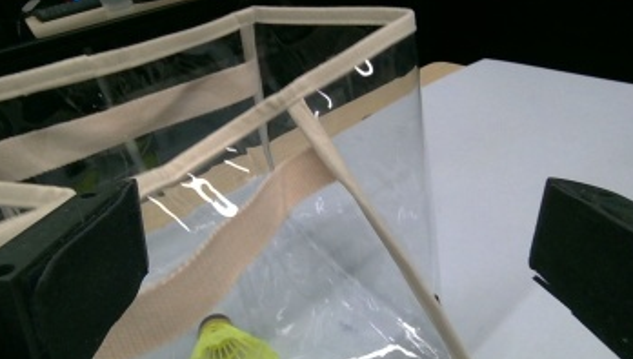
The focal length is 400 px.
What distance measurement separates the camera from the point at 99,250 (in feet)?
0.237

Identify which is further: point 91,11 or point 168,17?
point 91,11

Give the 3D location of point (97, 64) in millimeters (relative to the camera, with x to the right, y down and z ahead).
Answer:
(-130, -68, 232)

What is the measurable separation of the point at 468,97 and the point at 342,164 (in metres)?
0.446

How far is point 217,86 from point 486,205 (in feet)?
0.905

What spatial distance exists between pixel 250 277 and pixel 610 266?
0.307 m

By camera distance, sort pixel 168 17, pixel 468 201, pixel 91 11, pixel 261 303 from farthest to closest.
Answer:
pixel 91 11 → pixel 168 17 → pixel 468 201 → pixel 261 303

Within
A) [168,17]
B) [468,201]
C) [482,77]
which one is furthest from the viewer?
[168,17]

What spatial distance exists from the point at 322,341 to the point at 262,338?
0.046 m

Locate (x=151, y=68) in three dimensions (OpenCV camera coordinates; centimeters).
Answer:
(-10.7, -7.2, 25.6)

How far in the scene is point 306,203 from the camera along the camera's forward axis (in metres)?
0.428

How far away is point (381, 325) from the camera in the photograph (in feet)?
0.962

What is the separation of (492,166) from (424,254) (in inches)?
6.35

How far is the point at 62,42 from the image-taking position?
0.912 meters

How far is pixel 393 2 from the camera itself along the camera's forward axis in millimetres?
1494

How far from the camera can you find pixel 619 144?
445mm

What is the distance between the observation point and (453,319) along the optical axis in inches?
11.40

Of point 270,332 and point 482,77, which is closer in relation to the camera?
point 270,332

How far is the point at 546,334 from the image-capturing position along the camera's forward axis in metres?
0.271

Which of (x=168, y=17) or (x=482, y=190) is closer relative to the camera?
(x=482, y=190)

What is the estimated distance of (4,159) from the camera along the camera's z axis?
0.229 m

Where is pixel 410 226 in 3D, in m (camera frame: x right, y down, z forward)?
(0.089, 0.045, 0.374)

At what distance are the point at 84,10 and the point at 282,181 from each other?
4.380 ft
